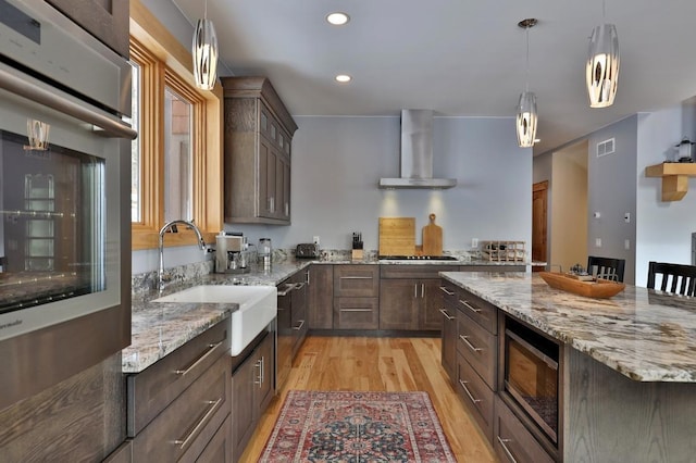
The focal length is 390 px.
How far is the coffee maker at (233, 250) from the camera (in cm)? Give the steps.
Opposite edges: (230, 233), (230, 272)
True size ≈ 31.1 cm
Size in the image = 272 - 233 = 39 px
Distance = focal length × true size / size in the image = 390 × 31.1 / 39 = 311.0 cm
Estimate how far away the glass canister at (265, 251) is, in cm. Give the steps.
Opposite edges: (263, 237), (266, 268)
True size ≈ 33.7 cm
Size in the image = √((266 - 263)² + (268 - 237)²) = 31 px
Distance = focal length × true size / size in the image = 390 × 33.7 / 31 = 424.0 cm
